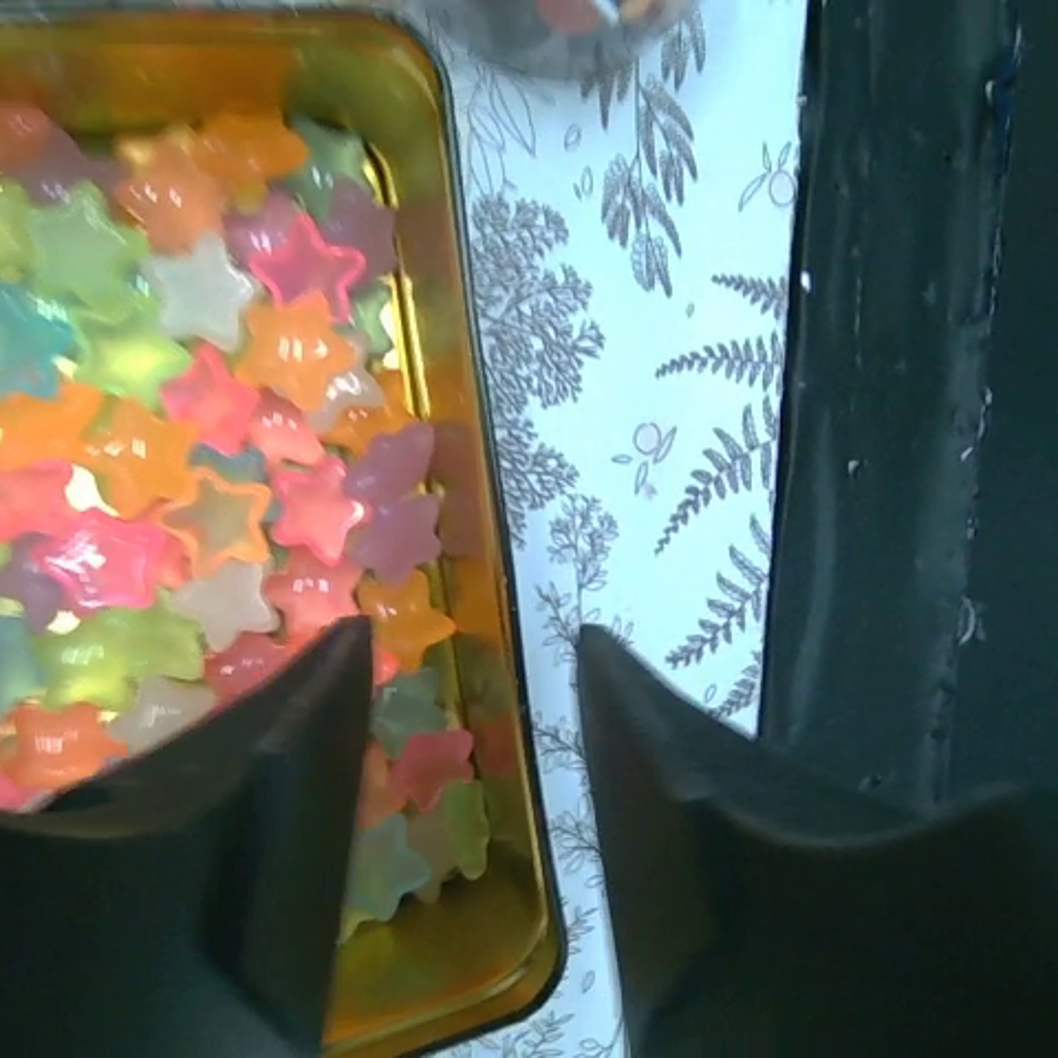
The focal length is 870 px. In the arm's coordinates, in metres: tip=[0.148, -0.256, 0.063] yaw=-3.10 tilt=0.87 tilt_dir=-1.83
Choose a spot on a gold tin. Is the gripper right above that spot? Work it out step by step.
Gold tin: pixel (470, 959)
Spot straight below the gripper: (416, 610)
Gap right in the picture: about 0.001 m
Gap up in the picture: about -0.061 m
Picture right, in the arm's axes = (cos(yaw), sin(yaw)) = (cos(-3.10), sin(-3.10)) = (-0.999, -0.042)
Picture up, in the arm's axes = (-sin(yaw), cos(yaw)) = (0.042, -0.999)
Move = gap right * picture right + gap up * picture up = 0.001 * (-0.999, -0.042) + (-0.061) * (0.042, -0.999) = (-0.004, 0.061) m
Target = tip + move = (0.148, -0.256) + (-0.004, 0.061) = (0.144, -0.195) m
Length of the move = sqrt((-0.004)^2 + 0.061^2) = 0.061 m
Lined up (within 0.02 m)? 0.061 >= 0.02, so no
